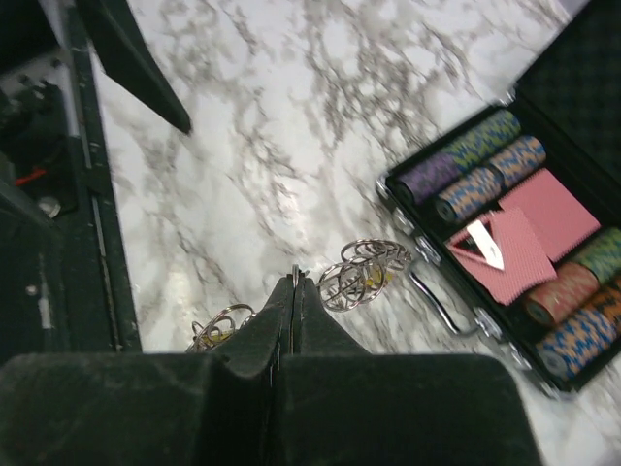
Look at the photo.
Report the depth value at the spot at x=126, y=173. Measure in cm. Number only.
48.5

How far is the spot at x=9, y=142 located from the spot at x=43, y=161? Measure in cm. Number only.
4.1

What's the distance to the spot at x=263, y=249 from the camera position? Measure in cm. Number only.
45.2

The spot at x=263, y=249 is how far from the spot at x=542, y=67? Measure in cm. Number only.
39.9

